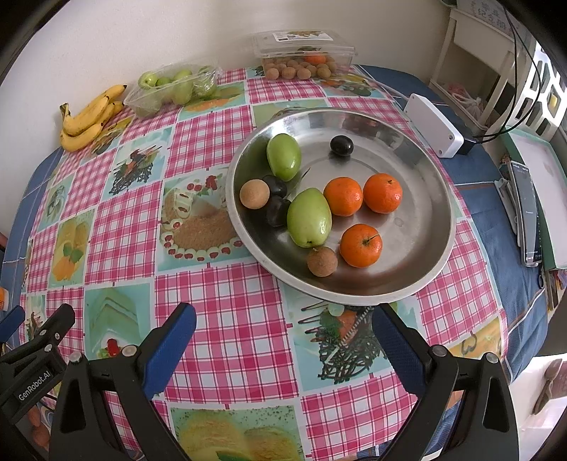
| the pink checked tablecloth @ (227, 319) distance from viewpoint | 0.171 metres |
| pixel (277, 259) distance from viewpoint | 0.171 metres |
| which nearer the round steel tray @ (431, 248) or pixel (174, 87) | The round steel tray @ (431, 248) |
| pixel (312, 143) depth (from camera) | 0.242 metres |
